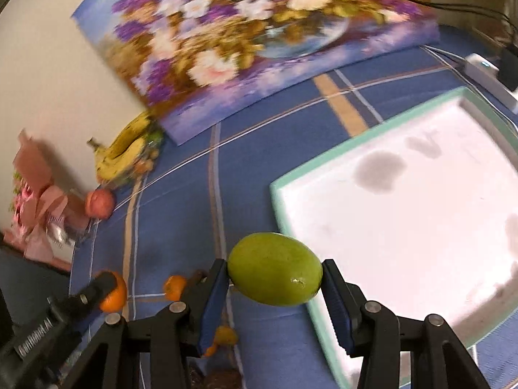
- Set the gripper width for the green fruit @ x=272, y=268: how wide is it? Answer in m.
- Roughly 0.048m.
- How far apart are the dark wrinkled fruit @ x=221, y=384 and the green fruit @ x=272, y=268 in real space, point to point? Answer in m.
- 0.182m
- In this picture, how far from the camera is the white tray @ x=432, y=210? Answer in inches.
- Depth: 7.2in.
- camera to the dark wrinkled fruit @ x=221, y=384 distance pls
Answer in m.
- 0.175m.
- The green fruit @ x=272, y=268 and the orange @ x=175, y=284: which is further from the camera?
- The orange sits farther back.
